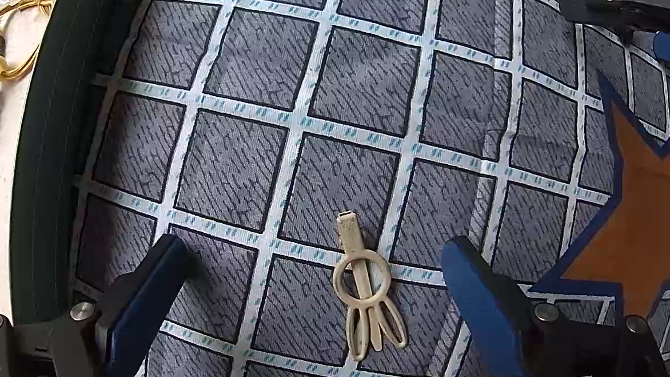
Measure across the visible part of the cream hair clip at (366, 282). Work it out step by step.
Real size ≈ 1.9 cm
Edge pixels: (334, 290), (391, 277)
Apparent size = √((391 − 334)² + (290 − 277)²) = 58 px
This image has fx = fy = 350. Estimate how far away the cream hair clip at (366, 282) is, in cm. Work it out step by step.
Distance = focal length × real size / apparent size = 350 × 1.9 / 58 = 11.5 cm
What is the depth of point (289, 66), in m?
0.13
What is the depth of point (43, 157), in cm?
10.0
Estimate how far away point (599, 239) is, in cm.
11.4
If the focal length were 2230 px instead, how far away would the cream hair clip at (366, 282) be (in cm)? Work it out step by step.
Distance = focal length × real size / apparent size = 2230 × 1.9 / 58 = 73.1 cm
